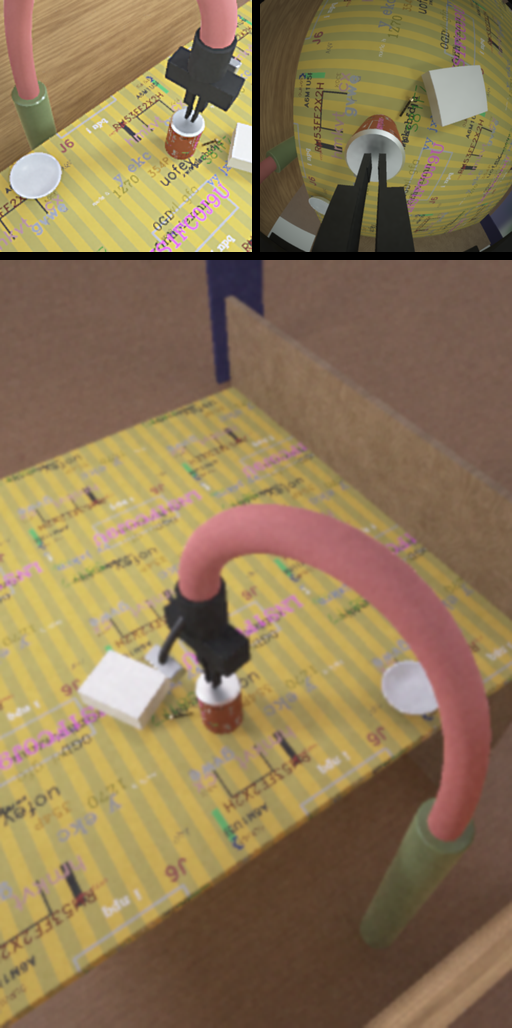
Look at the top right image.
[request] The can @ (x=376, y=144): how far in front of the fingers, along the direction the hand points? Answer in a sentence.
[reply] To be level with the can @ (x=376, y=144), the gripper must still advance 0.9cm.
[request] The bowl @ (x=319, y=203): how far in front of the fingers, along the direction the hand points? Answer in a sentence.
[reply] To be level with the bowl @ (x=319, y=203), the gripper must still advance 11.1cm.
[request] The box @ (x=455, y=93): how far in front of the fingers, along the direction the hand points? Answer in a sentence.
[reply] To be level with the box @ (x=455, y=93), the gripper must still advance 7.5cm.
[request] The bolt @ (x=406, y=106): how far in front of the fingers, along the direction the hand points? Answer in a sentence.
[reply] To be level with the bolt @ (x=406, y=106), the gripper must still advance 11.1cm.
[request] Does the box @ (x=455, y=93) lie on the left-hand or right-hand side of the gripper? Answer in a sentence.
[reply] The lateral correction needed for the box @ (x=455, y=93) is to the right.
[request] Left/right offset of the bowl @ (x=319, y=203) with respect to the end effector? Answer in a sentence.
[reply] To line the gripper up with the bowl @ (x=319, y=203), it needs to move 23.9cm left.
